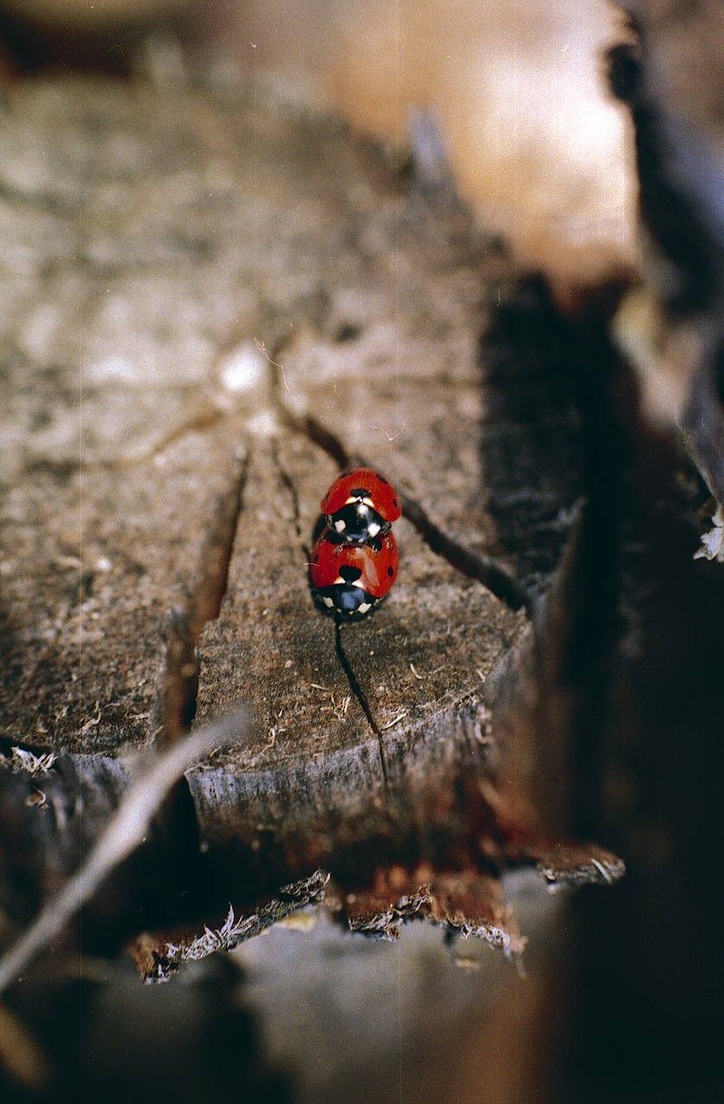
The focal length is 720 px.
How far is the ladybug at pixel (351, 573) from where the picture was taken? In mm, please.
44 millimetres
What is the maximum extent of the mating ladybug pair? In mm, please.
10 millimetres
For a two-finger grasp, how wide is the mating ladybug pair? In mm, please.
5 millimetres
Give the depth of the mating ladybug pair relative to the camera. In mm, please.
47 millimetres
